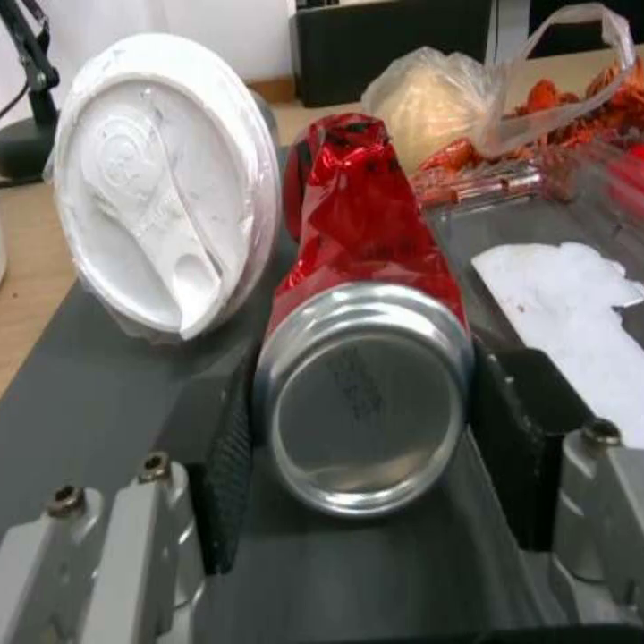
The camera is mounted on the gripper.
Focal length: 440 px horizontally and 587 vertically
To grasp the white lid at (165,166), the gripper must open about 8.2 cm.
